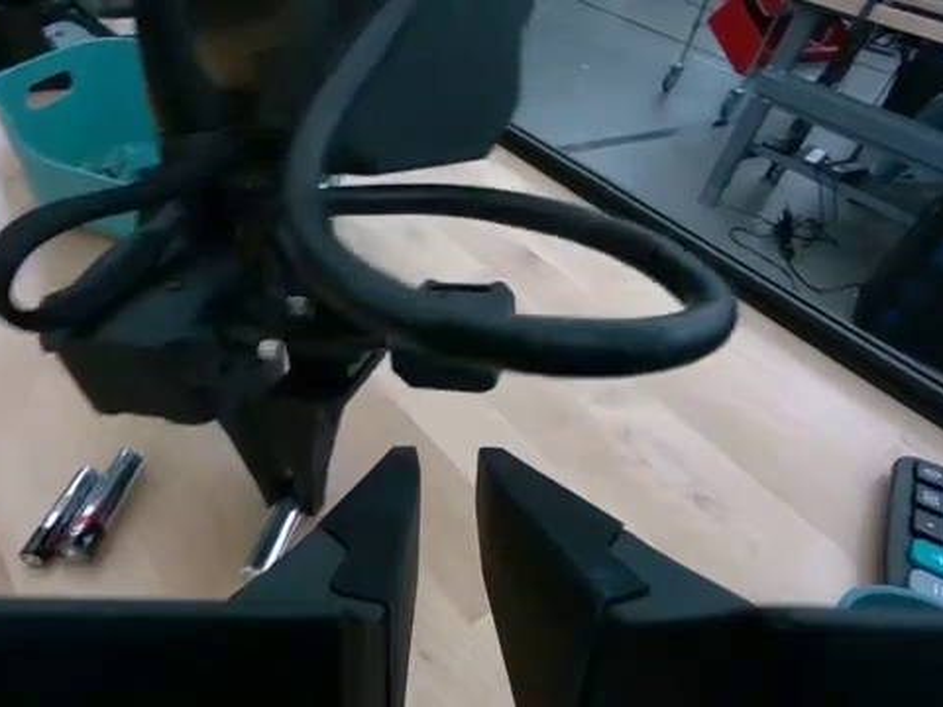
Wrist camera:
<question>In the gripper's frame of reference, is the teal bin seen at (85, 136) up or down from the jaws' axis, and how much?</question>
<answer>up 1.8 in</answer>
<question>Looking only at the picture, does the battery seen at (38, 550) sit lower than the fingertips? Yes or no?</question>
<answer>yes</answer>
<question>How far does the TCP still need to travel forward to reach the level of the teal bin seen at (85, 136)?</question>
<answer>14.9 in</answer>
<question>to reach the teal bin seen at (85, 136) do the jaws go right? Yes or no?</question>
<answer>no</answer>
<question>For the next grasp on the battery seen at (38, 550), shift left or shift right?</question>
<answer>left</answer>
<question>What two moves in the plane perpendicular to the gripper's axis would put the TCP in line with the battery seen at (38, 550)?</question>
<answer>left 5.7 in and down 3.9 in</answer>
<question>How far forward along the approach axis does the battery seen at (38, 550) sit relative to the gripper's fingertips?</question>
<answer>4.1 in</answer>
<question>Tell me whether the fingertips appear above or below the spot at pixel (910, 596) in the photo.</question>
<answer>above</answer>
